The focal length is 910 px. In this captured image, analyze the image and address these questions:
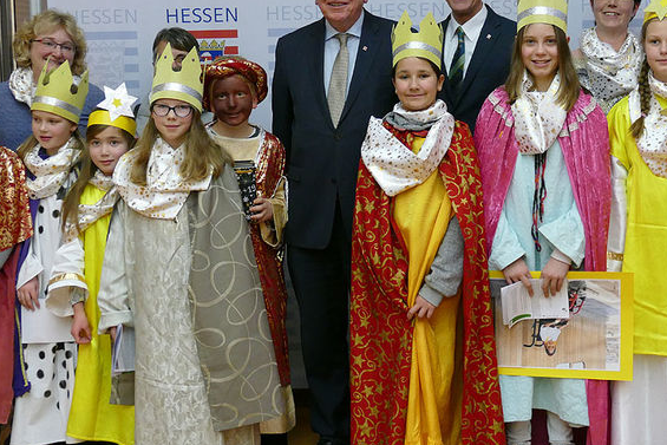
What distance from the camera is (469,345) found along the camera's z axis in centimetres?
294

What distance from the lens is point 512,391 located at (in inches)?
119

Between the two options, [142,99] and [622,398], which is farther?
[142,99]

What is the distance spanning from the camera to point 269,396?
3.03 metres

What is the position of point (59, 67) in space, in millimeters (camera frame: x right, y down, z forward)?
(-952, -540, 3224)

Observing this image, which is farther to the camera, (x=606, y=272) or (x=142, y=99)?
(x=142, y=99)

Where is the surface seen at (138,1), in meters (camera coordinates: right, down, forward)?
(-0.88, -1.00, 4.17)

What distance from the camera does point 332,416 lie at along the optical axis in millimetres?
3484

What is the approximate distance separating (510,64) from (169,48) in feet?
3.88

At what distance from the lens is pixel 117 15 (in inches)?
165

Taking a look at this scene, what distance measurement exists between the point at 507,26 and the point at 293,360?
6.36 ft

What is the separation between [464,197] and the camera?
289cm

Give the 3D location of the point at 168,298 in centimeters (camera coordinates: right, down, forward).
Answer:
(-54, 24, 301)

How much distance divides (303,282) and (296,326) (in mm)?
1028

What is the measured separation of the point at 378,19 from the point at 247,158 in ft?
2.40

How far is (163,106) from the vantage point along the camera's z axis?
300cm

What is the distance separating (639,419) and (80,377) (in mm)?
1936

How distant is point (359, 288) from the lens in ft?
9.97

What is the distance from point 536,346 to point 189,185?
4.16 ft

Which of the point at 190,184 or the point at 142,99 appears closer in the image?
the point at 190,184

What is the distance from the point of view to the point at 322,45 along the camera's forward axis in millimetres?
3434
